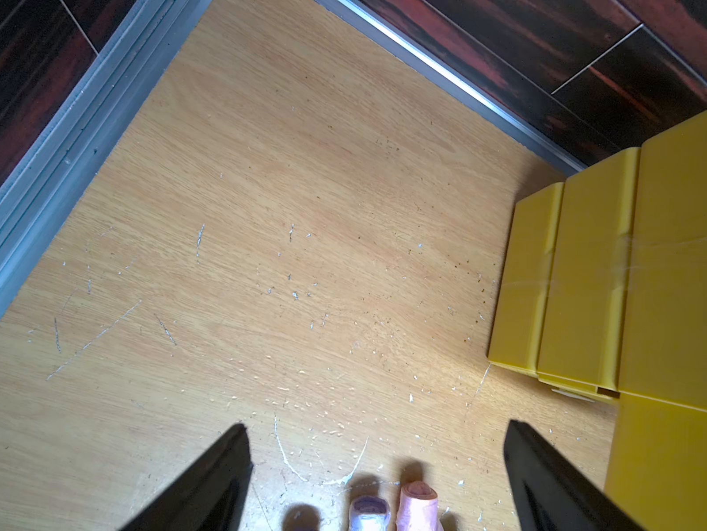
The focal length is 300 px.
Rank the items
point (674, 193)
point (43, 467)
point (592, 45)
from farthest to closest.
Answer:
1. point (592, 45)
2. point (43, 467)
3. point (674, 193)

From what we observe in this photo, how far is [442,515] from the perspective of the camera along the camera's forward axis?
0.316m

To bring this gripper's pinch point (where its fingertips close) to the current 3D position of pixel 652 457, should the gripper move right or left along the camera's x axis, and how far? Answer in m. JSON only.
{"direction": "right", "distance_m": 0.183}

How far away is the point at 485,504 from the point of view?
0.329 meters

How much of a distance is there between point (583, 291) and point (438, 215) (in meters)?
0.170

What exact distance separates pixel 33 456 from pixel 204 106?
0.318m

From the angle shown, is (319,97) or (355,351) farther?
(319,97)

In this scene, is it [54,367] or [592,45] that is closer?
[54,367]

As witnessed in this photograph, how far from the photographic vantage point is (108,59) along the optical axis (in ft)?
1.033

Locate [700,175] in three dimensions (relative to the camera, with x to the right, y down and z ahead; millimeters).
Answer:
(248, -60, 195)

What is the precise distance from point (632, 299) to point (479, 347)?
16.9cm

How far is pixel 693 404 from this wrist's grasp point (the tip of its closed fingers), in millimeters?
207

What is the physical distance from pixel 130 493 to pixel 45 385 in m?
0.107

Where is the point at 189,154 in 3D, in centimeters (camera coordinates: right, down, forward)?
(-16.2, -10.3, 31.0)

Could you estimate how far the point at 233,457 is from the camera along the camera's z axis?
8.5cm

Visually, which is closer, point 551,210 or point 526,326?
point 526,326

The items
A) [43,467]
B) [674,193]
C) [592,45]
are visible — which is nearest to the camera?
[674,193]

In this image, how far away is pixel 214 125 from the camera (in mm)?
320

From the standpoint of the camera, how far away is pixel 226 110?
1.068 feet

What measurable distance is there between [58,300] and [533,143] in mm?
569

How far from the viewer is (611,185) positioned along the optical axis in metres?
0.259

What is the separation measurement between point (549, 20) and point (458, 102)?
122mm

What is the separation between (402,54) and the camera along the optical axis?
385 mm

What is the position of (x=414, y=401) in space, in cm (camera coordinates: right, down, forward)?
(6.9, 14.3, 32.7)

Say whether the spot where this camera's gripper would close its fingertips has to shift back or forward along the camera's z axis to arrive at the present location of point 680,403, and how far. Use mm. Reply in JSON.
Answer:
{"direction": "forward", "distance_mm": 72}

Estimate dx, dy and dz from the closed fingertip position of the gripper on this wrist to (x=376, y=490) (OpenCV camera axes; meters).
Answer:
(0.018, 0.167, 0.210)

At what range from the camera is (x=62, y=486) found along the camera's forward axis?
0.252 m
